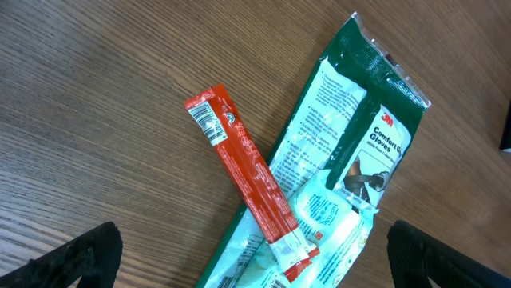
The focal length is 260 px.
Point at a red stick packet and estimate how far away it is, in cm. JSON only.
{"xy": [210, 107], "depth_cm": 19.2}
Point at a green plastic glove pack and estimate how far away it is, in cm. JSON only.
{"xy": [343, 143], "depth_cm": 23.0}
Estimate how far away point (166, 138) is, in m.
0.188
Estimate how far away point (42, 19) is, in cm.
15.5
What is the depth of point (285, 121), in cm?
22.2
